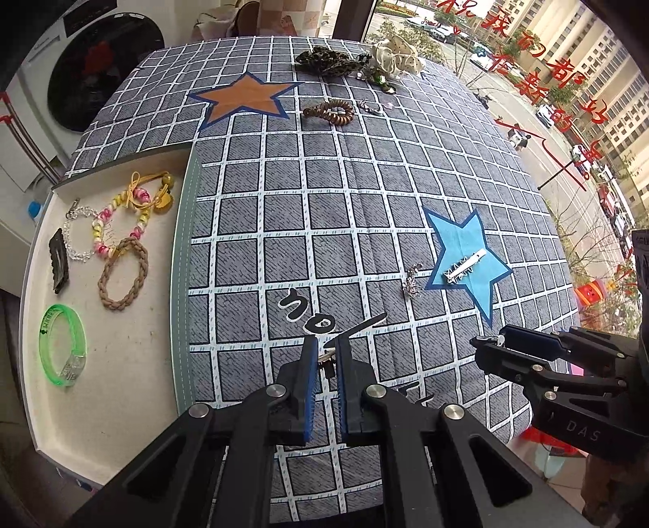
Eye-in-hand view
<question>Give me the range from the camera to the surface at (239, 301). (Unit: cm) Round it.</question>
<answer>18</answer>
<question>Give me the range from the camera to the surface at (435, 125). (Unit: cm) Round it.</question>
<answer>30</answer>
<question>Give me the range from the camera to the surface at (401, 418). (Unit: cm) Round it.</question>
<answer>6</answer>
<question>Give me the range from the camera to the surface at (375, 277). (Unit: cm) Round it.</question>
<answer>21</answer>
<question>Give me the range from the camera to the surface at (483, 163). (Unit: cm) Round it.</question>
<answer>30</answer>
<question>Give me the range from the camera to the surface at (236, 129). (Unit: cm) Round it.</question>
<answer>23</answer>
